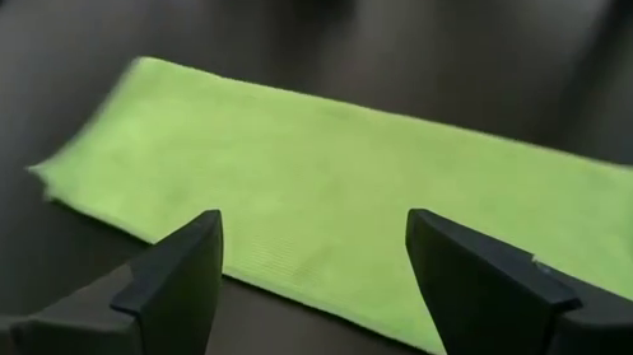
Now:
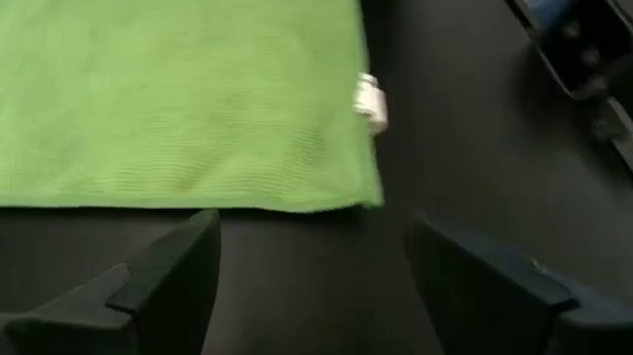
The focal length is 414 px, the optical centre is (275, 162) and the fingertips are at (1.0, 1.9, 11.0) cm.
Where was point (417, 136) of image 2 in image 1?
out of view
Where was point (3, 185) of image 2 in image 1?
[339, 293]
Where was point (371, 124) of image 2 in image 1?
out of view
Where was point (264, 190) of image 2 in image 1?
out of view
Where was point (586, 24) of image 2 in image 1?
out of view
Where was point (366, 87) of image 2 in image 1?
out of view
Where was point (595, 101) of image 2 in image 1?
out of view
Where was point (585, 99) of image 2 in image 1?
out of view
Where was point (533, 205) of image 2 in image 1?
out of view
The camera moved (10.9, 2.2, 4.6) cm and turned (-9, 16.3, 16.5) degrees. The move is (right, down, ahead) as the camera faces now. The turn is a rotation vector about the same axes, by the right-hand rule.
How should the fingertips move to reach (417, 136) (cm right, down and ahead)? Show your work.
In image 1: out of view, so can't triangulate
Depth ≈ 20.1 cm
Right of the camera = (x − centre x) × depth / focal length = (417 − 275) × 20.1 / 414 = 6.9 cm
Down from the camera = (y − centre y) × depth / focal length = (136 − 162) × 20.1 / 414 = -1.3 cm
From the fingertips = (right, down, depth) − fingertips = (6.9, -1.3, 20.1) − (1.0, 1.9, 11.0) = (5.9, -3.2, 9.1) cm
Would closing now pinch that exact spot? no
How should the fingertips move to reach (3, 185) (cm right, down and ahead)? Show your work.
In image 1: (339, 293)
Lens distortion: small
Without the rotation = (339, 293) rotated by (9, -16.3, -16.5) degrees = (246, 218)
Parallax in x = 246 − 3 = 243 px
Pixels from centre = 246 − 275 = -29 px
Depth = (focal length × move right − pixels from centre × move ahead) / parallax = (414 × 10.9 − (-29) × 4.6) / 243 = (4512.6 − (-133.4)) / 243 = 4646 / 243 = 19.1 cm
Right of the camera ≈ -12.7 cm
Down from the camera ≈ 1.0 cm
From the fingertips = (right, down, depth) − fingertips = (-12.7, 1.0, 19.1) − (1.0, 1.9, 11.0) = (-13.7, -0.9, 8.1) cm
Would closing now pinch that exact spot? no
